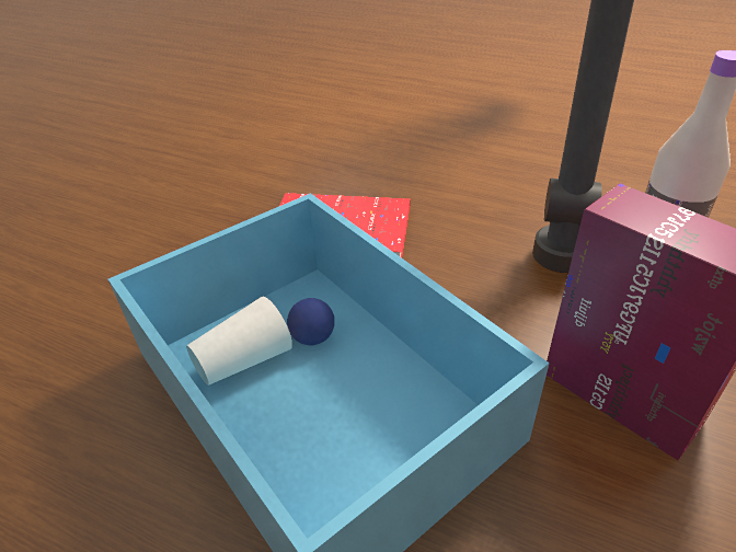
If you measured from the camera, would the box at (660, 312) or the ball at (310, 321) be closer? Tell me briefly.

the box

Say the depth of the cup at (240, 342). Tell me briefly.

Looks like 60.7 centimetres.

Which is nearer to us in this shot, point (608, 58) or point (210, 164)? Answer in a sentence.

Point (608, 58) is closer.

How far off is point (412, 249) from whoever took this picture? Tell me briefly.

About 81.9 centimetres from the camera.

